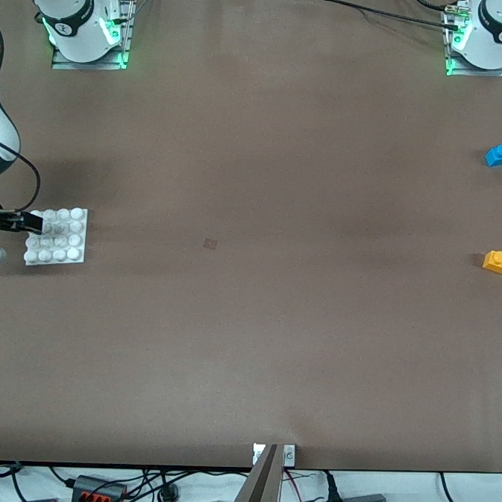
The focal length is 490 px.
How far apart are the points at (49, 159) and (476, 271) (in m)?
1.034
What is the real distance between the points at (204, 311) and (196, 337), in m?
0.058
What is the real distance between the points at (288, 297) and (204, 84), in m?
0.593
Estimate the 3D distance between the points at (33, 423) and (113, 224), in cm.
44.4
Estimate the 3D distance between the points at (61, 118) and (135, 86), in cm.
19.9
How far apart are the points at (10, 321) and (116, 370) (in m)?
0.261
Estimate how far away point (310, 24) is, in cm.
129.6
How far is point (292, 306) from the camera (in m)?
1.064
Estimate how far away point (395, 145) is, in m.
1.190
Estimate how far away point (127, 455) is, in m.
0.966
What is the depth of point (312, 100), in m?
1.227
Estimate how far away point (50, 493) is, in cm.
95.0
